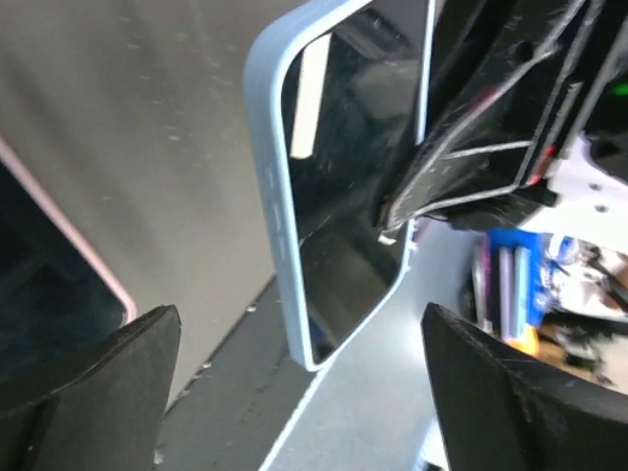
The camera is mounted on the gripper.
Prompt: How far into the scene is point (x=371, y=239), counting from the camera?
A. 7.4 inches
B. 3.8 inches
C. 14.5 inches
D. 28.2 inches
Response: A

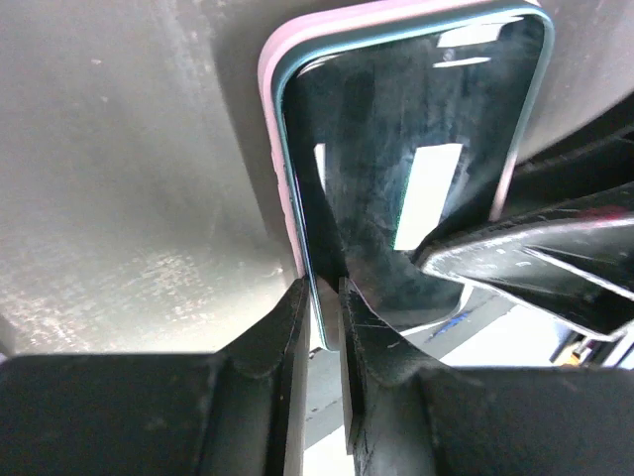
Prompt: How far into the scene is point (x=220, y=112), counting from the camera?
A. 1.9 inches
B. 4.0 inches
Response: B

